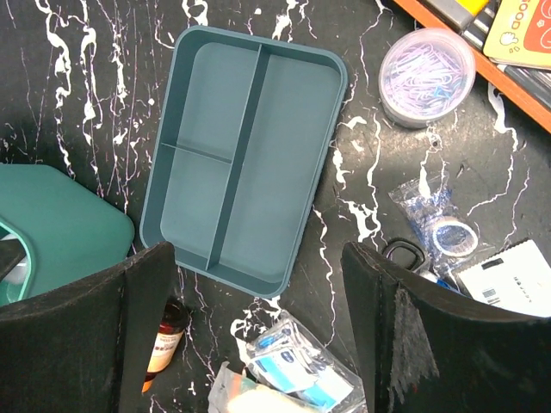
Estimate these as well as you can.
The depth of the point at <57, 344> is 6.5 cm.
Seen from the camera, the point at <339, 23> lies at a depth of 28.2 cm.
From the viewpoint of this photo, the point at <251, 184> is 32.0 cm away.
